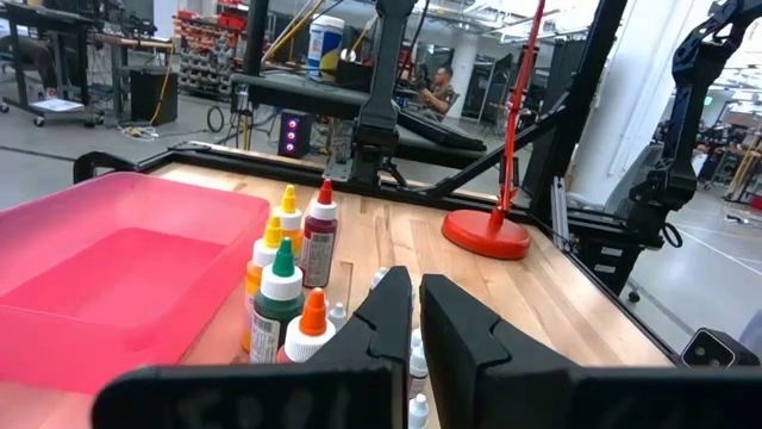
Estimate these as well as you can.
Question: Is 400 mm more than the distance from the fingertips to the orange-bodied bottle near (266,244)?
Answer: Yes

